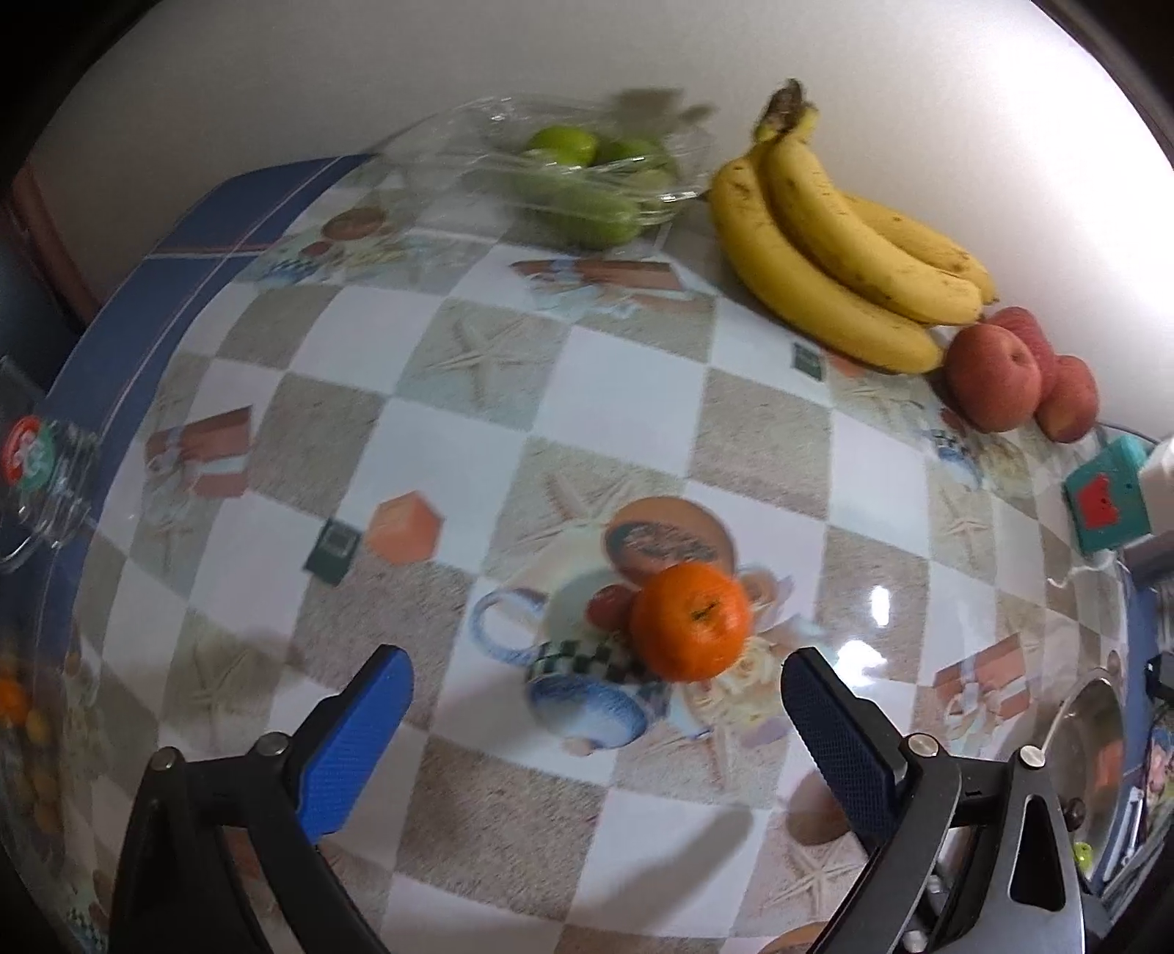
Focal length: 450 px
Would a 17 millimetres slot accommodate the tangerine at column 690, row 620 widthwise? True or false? False.
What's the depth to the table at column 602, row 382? 192 millimetres.
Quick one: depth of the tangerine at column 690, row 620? 130 millimetres.
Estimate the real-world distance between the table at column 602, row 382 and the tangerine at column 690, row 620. 112 millimetres.
